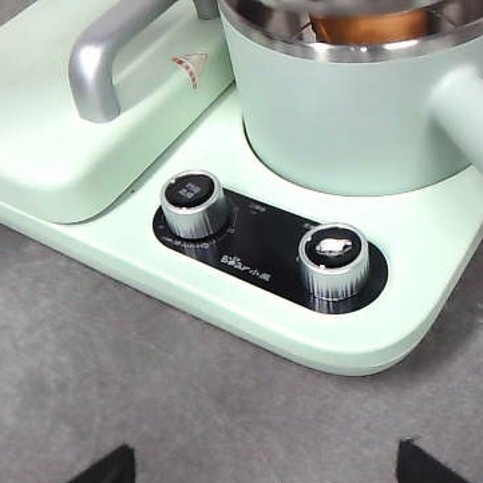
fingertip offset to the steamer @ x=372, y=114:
Right 0.050 metres; up 0.059 metres; forward 0.190 metres.
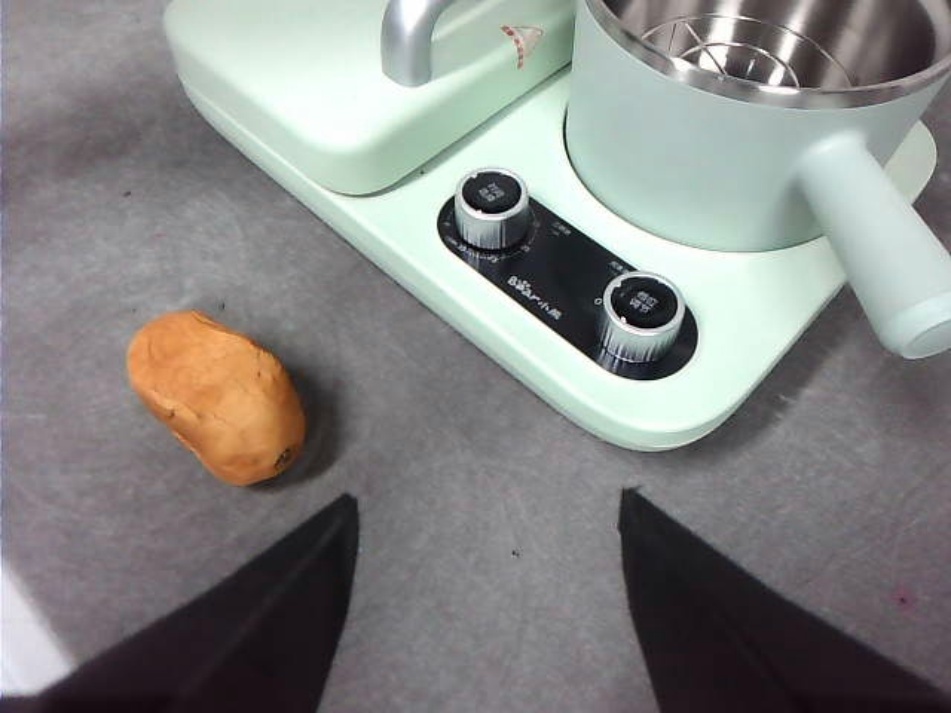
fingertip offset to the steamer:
Right 0.085 metres; up 0.058 metres; forward 0.163 metres.
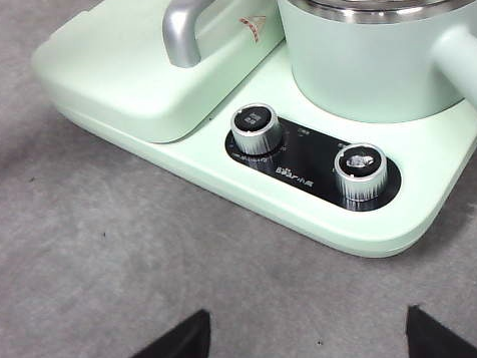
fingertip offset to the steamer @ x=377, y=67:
Right 0.044 metres; up 0.056 metres; forward 0.194 metres.
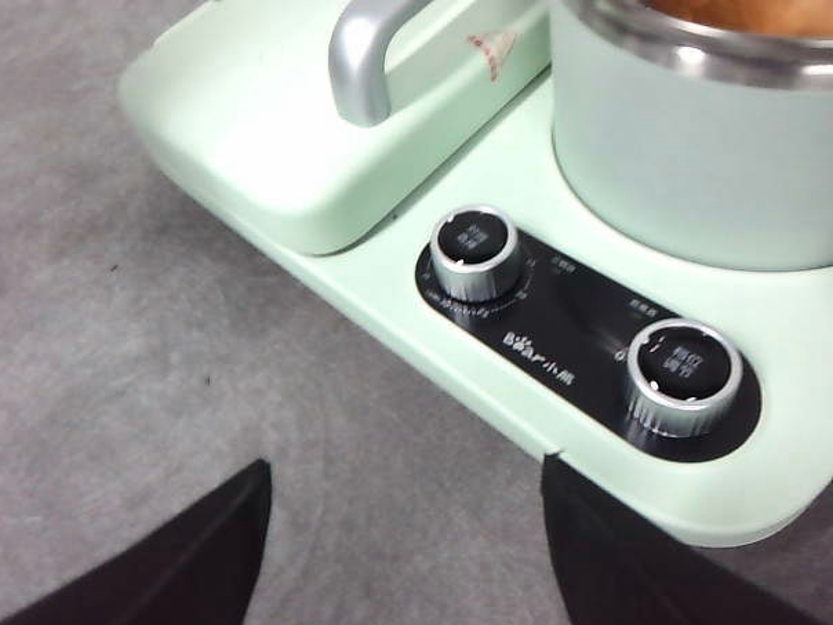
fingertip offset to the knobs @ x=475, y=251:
Right 0.026 metres; up 0.016 metres; forward 0.118 metres.
